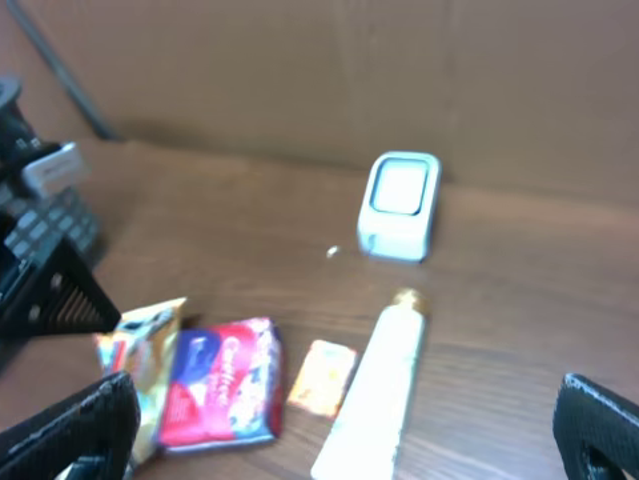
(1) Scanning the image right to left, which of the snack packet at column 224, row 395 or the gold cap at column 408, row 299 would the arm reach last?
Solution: the snack packet
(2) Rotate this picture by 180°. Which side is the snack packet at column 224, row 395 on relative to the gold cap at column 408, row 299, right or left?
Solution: right
